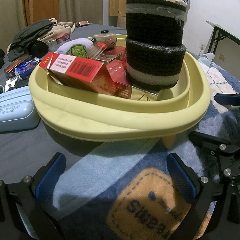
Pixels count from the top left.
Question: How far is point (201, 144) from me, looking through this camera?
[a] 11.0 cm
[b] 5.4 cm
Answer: a

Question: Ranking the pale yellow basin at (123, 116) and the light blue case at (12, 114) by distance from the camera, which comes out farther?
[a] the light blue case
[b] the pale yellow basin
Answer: a

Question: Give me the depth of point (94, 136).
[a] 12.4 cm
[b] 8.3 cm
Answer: b

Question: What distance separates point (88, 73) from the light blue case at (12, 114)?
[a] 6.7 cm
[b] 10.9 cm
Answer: b

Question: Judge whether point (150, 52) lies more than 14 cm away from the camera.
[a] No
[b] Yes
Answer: a

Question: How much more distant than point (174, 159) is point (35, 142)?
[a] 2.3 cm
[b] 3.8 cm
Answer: a

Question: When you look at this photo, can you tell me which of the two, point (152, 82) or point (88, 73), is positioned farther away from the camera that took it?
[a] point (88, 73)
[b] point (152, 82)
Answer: b

